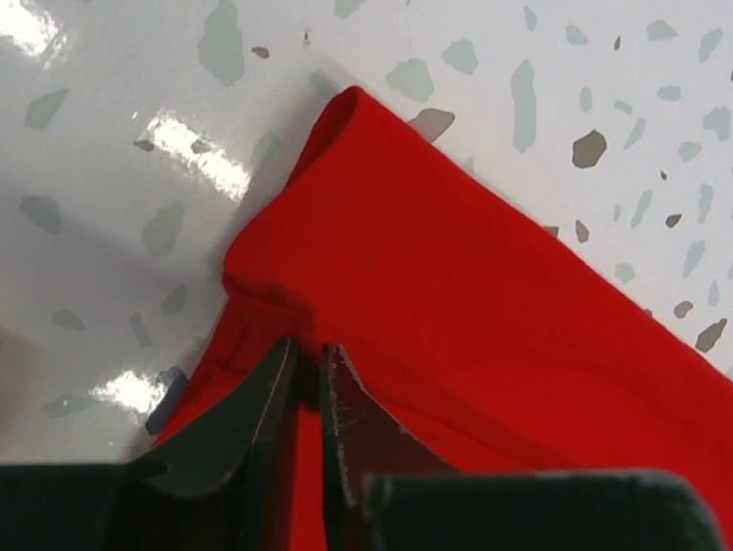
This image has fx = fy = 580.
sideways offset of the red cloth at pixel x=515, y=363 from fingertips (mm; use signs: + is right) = 77
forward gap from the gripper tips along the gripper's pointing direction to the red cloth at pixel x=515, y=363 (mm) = 38
